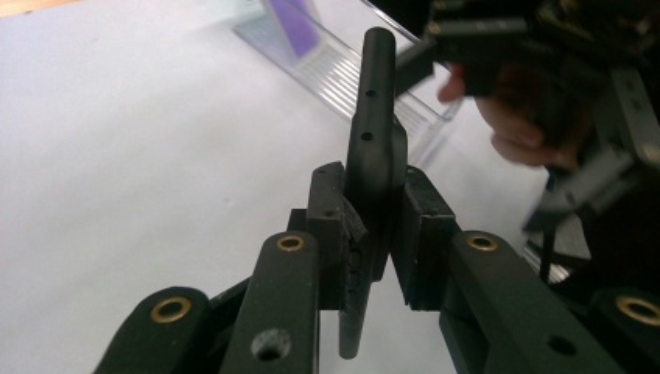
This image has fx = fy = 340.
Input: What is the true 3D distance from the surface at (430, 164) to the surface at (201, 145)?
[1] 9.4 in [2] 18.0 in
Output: [1] 9.4 in
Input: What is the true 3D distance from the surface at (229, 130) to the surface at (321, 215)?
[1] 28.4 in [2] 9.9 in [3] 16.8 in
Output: [2] 9.9 in
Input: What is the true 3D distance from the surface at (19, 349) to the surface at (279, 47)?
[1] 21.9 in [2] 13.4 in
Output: [2] 13.4 in
